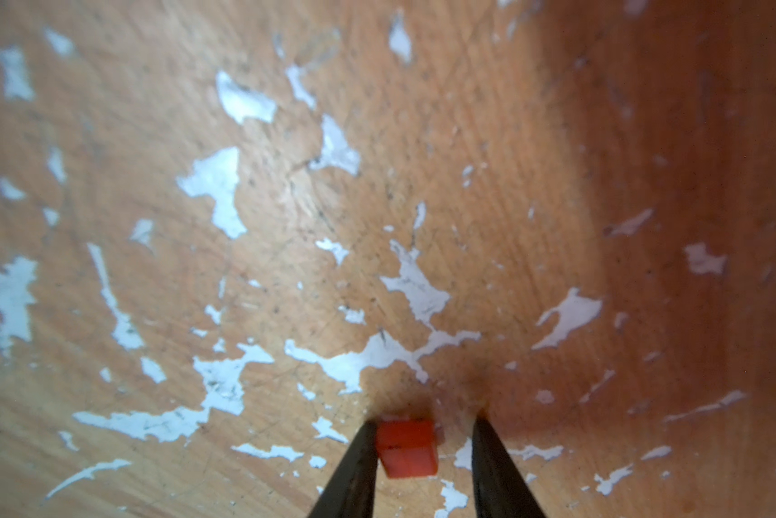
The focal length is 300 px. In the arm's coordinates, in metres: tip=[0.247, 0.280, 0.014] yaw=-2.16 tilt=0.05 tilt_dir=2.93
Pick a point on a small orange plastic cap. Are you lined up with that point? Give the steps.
Small orange plastic cap: at (406, 447)
Going straight down, the gripper lands at: (427, 439)
Gap right in the picture ~ -0.006 m
Gap up in the picture ~ 0.003 m
Picture right, in the arm's axes = (cos(yaw), sin(yaw)) = (cos(-2.16), sin(-2.16)) = (-0.556, -0.831)
Picture up, in the arm's axes = (-sin(yaw), cos(yaw)) = (0.831, -0.556)
Move = gap right * picture right + gap up * picture up = -0.006 * (-0.556, -0.831) + 0.003 * (0.831, -0.556) = (0.006, 0.003) m
New position = tip + move = (0.247, 0.280) + (0.006, 0.003) = (0.253, 0.283) m
Distance to move = sqrt(0.006**2 + 0.003**2) = 0.007 m
Lined up (within 0.02 m)? 0.007 < 0.02, so yes
